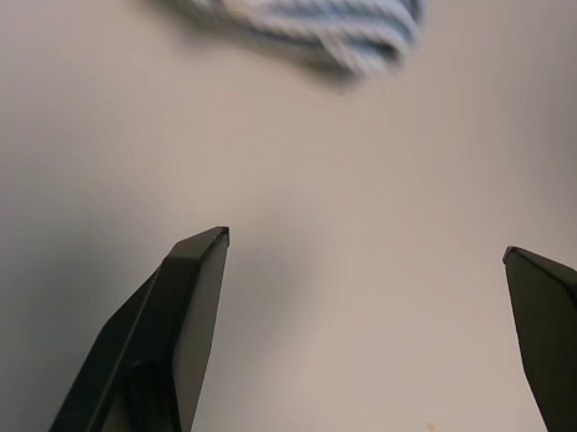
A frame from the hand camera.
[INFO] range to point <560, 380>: 9.2 cm
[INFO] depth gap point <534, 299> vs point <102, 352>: 2.5 cm
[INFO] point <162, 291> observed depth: 9.2 cm
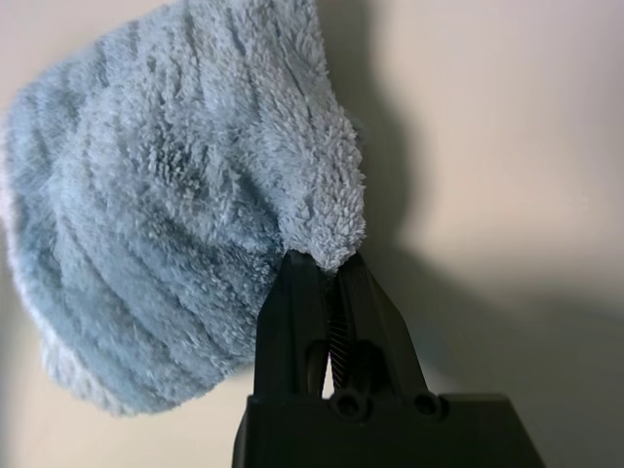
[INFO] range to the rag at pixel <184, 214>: 13.3 cm
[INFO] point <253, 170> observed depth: 12.6 cm
